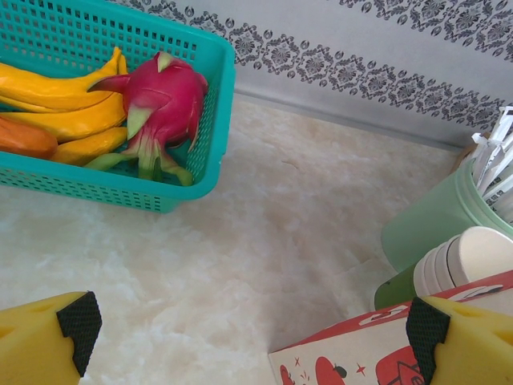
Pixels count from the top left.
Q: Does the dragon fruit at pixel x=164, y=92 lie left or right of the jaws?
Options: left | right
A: left
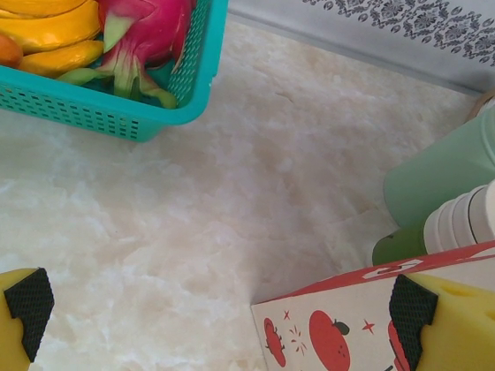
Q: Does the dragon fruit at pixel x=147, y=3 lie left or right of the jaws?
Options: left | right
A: left
